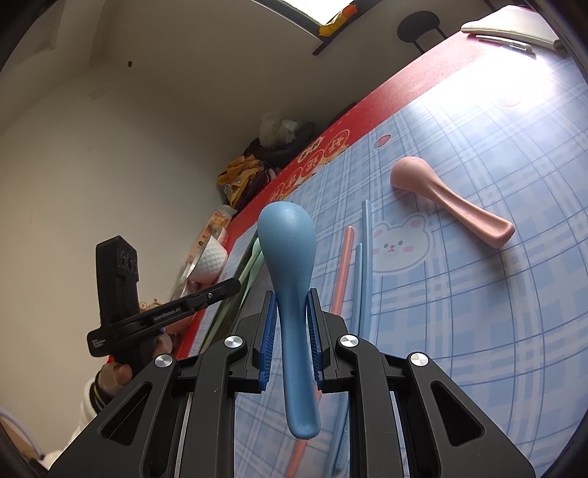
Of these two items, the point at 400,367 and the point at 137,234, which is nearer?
the point at 400,367

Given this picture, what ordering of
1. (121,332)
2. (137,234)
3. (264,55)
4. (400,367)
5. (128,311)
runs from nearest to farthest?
(400,367) < (121,332) < (128,311) < (137,234) < (264,55)

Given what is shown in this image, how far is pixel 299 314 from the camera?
11.8cm

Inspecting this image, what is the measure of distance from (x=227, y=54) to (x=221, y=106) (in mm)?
356

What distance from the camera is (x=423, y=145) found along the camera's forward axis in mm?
183

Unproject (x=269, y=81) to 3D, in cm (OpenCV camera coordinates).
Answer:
(-11.1, -90.0, 101.6)

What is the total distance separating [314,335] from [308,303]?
0.03 metres

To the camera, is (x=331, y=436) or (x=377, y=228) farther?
(x=377, y=228)

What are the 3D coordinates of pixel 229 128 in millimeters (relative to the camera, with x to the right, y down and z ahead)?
(-395, -761, 1316)

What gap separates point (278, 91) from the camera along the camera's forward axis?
1.05 metres

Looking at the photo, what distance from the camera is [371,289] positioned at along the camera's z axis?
0.512ft

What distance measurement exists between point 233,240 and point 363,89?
3.225 feet

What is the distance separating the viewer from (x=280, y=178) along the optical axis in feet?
2.06

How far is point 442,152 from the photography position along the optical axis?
15.6 centimetres

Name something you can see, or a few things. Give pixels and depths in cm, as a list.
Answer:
- blue spoon [290,265]: 12.4 cm
- pink chopstick [344,265]: 19.0 cm
- pink spoon [445,199]: 12.7 cm

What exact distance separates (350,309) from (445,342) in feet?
0.27

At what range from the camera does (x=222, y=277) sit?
0.55 m

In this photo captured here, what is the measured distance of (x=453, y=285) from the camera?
0.337 feet
